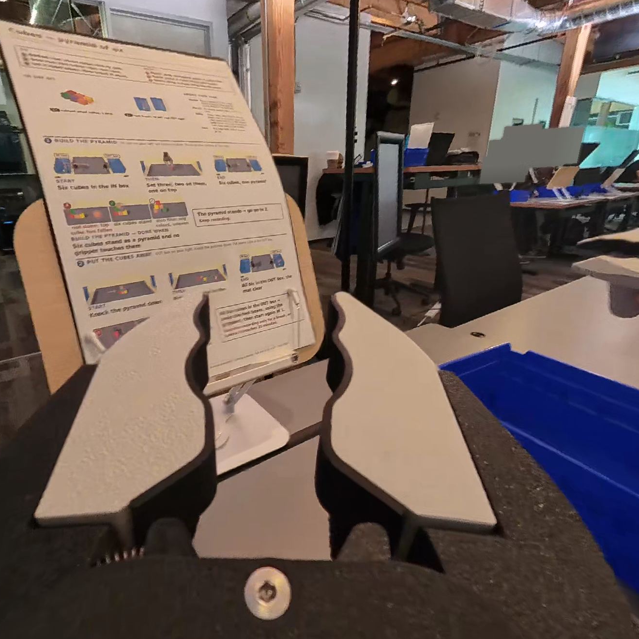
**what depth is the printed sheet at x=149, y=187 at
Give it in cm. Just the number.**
40.9

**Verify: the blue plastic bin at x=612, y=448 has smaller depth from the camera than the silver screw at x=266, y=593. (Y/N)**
N

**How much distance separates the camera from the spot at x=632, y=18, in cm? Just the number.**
521.1

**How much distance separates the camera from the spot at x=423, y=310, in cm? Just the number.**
320.2

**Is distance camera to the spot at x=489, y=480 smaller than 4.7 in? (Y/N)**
Y

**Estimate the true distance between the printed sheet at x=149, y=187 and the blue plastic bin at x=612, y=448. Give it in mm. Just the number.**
662

